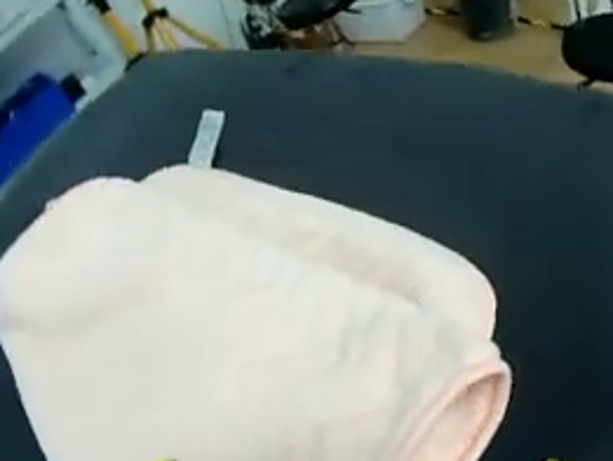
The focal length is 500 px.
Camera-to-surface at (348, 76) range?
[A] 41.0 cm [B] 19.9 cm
A

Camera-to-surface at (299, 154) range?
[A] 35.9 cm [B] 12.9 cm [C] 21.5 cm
A

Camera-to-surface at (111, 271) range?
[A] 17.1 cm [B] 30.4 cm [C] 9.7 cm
B

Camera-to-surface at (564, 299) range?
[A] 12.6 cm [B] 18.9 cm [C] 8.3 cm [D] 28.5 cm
B

